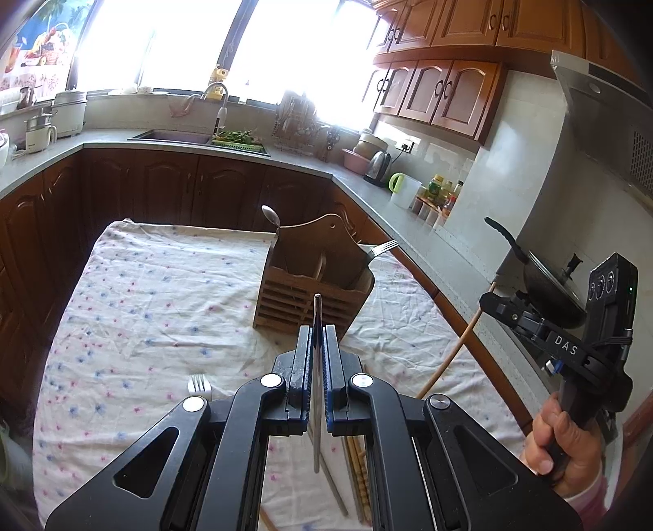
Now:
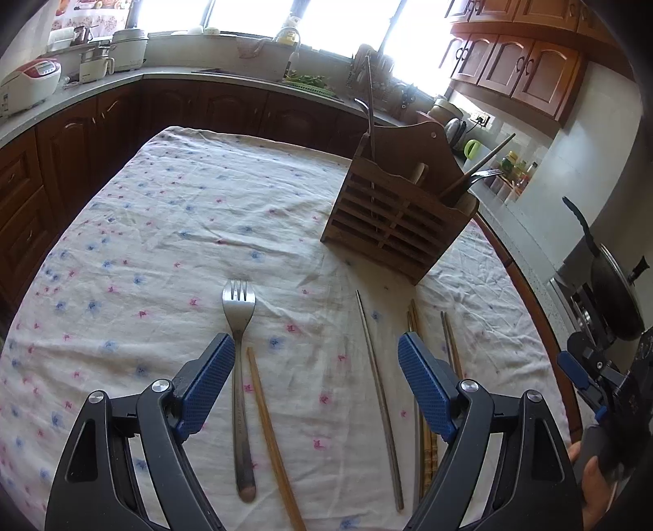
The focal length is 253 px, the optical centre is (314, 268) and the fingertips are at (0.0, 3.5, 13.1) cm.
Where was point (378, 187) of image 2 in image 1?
[287, 287]
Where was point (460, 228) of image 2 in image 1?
[362, 301]
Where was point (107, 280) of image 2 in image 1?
[103, 387]
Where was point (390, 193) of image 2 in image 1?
[298, 289]
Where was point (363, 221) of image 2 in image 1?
[281, 311]
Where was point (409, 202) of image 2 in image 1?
[314, 293]
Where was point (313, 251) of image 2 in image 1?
[247, 339]
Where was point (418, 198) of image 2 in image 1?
[320, 289]
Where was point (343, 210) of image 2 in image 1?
[264, 305]
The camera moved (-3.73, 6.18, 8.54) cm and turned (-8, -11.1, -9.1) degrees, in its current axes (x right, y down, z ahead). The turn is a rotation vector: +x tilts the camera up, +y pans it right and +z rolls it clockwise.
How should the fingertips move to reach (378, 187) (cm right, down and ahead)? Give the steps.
In image 1: (287, 287)
Lens distortion: too large to triangulate
Depth by eye ≈ 25.0 cm
Right of the camera ≈ 6.7 cm
Down from the camera ≈ -8.5 cm
Offset = (right, down, depth) - fingertips = (6.7, -8.5, 25.0) - (0.0, 3.5, 13.1) = (6.7, -12.0, 11.9) cm
Between the fingers? no
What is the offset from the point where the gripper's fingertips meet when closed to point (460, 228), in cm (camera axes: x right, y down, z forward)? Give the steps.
In image 1: (362, 301)
Lens distortion: too large to triangulate
Depth by eye ≈ 24.6 cm
Right of the camera ≈ 16.4 cm
Down from the camera ≈ -4.5 cm
Offset = (right, down, depth) - fingertips = (16.4, -4.5, 24.6) - (0.0, 3.5, 13.1) = (16.4, -8.0, 11.5) cm
Between the fingers? no
